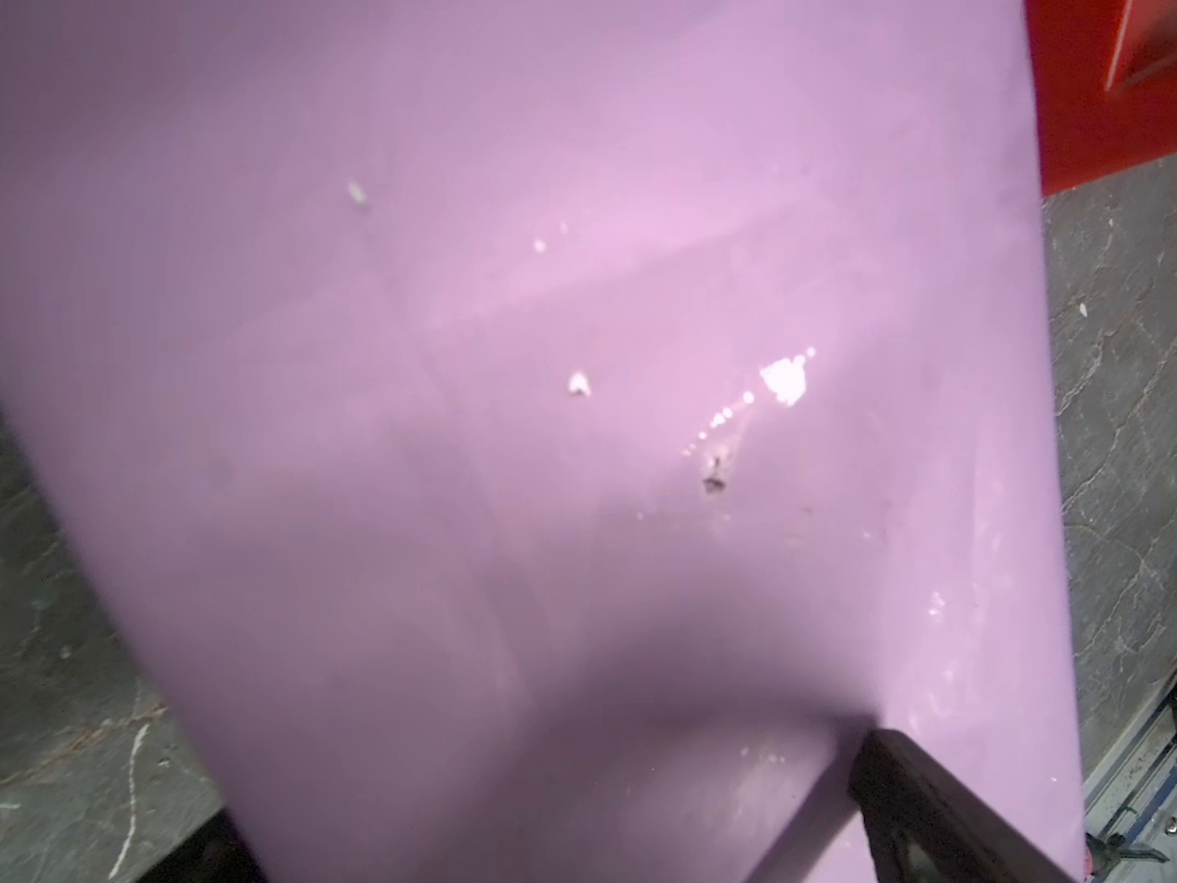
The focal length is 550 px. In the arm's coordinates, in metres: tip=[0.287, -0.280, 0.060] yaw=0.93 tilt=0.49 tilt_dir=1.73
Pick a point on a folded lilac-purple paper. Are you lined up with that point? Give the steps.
Folded lilac-purple paper: pixel (497, 424)
Where the gripper would land: (595, 778)
Offset right in the picture ≈ -0.021 m
Offset up in the picture ≈ 0.059 m
Picture right, in the arm's axes = (cos(yaw), sin(yaw)) = (cos(0.93), sin(0.93)) = (0.598, 0.802)
Picture up, in the arm's axes = (-sin(yaw), cos(yaw)) = (-0.802, 0.598)
Move = offset right × picture right + offset up × picture up = -0.021 × (0.598, 0.802) + 0.059 × (-0.802, 0.598) = (-0.060, 0.018) m
Target = tip + move = (0.287, -0.280) + (-0.060, 0.018) = (0.227, -0.262) m
Length of the move = √((-0.060)² + 0.018²) = 0.063 m
Lined up (within 0.02 m)? 0.063 ≥ 0.02, so no
